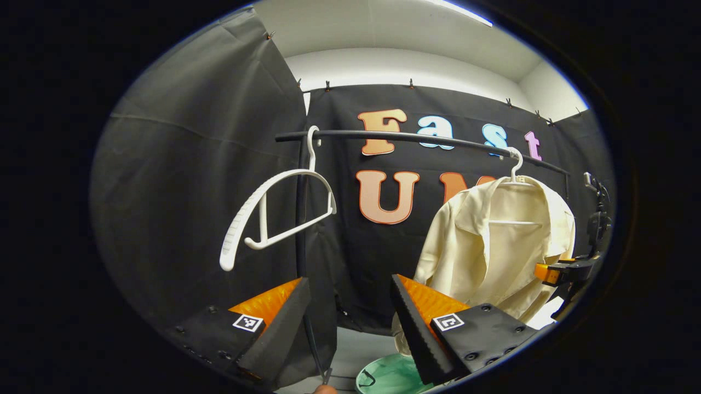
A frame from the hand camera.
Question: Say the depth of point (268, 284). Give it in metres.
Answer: About 0.551 meters

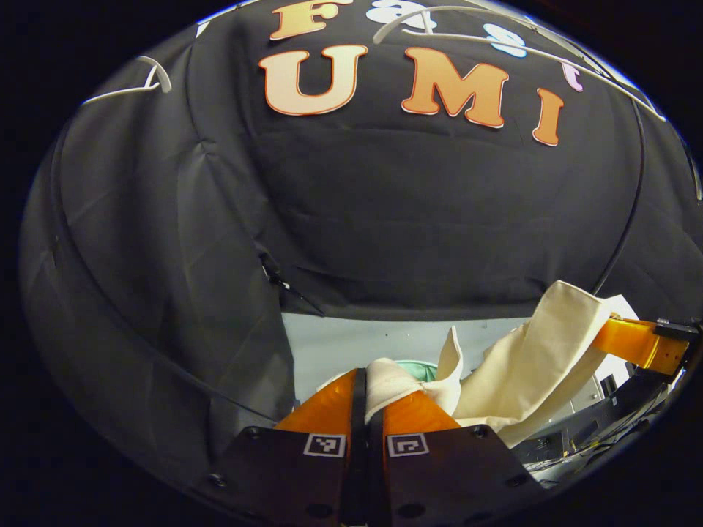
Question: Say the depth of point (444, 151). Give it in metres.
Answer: About 0.635 meters

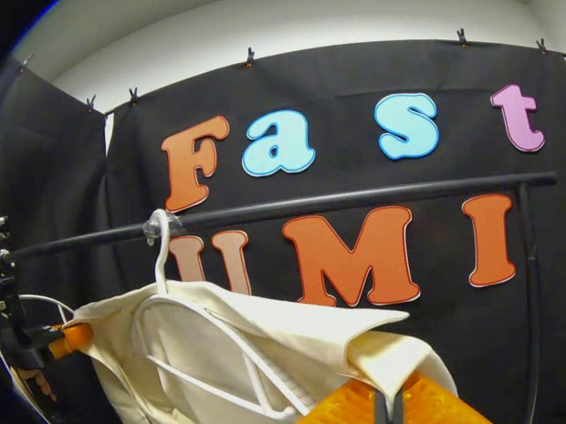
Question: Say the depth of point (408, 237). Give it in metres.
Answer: About 0.755 meters

